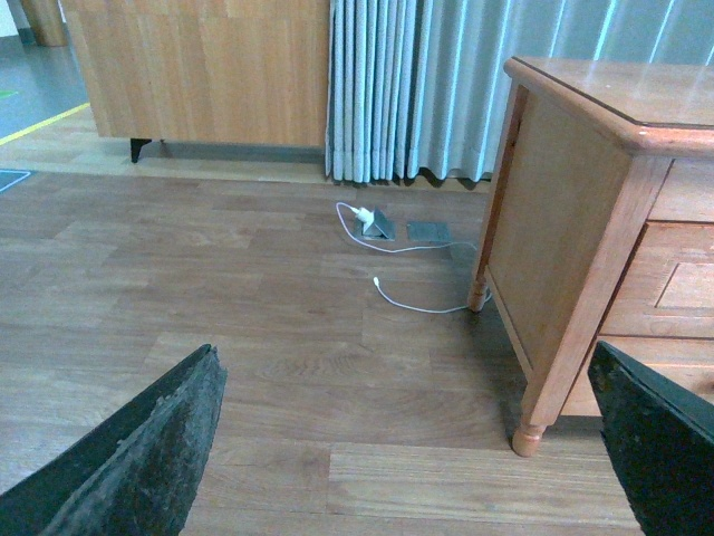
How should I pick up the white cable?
Grip it gently and lift it slowly, without tugging, as it may be attached to something.

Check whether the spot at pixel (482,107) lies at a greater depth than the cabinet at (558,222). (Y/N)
Y.

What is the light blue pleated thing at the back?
A curtain

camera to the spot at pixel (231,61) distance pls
About 57.9 in.

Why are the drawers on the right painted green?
They aren't green; they're brown wood.

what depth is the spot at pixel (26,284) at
About 41.0 in.

